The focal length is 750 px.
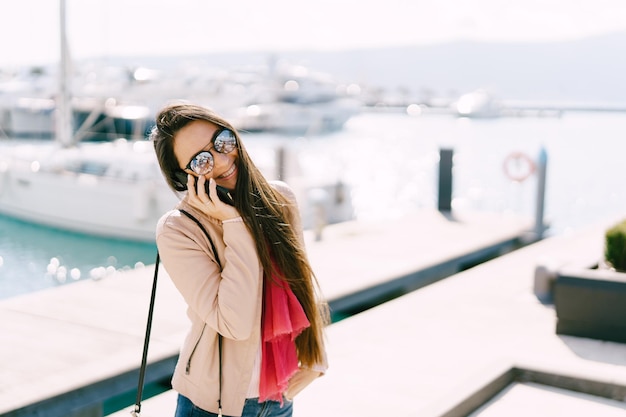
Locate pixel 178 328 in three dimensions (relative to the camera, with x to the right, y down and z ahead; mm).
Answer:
(-1227, 1095, 6848)

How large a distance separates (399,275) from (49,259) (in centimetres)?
1201

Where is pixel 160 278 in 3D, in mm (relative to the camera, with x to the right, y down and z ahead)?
(-1849, 849, 9102)

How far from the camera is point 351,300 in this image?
8.25 meters

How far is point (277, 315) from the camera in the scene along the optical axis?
7.55ft

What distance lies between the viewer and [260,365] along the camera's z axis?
2320 millimetres

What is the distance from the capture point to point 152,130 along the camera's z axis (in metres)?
2.34

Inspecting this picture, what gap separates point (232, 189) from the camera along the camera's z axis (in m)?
2.29

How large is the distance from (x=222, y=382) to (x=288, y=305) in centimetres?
31

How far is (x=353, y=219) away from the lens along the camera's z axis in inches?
797

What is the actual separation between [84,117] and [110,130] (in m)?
7.27

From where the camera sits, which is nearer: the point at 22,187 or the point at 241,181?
the point at 241,181

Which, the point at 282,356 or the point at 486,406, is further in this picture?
the point at 486,406

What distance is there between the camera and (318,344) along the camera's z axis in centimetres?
252

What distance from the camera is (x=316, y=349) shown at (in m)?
2.52

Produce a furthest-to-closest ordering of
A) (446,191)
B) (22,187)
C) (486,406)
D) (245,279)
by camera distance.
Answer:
(22,187)
(446,191)
(486,406)
(245,279)

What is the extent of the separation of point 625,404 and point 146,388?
3610 millimetres

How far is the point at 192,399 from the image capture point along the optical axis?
7.60ft

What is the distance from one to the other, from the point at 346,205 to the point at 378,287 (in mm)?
10859

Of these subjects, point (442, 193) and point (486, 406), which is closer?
point (486, 406)

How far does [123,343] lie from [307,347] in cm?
429

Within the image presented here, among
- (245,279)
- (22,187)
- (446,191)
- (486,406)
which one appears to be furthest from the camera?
(22,187)

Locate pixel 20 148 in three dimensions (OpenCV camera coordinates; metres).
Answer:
(-10.56, -2.17, 27.11)
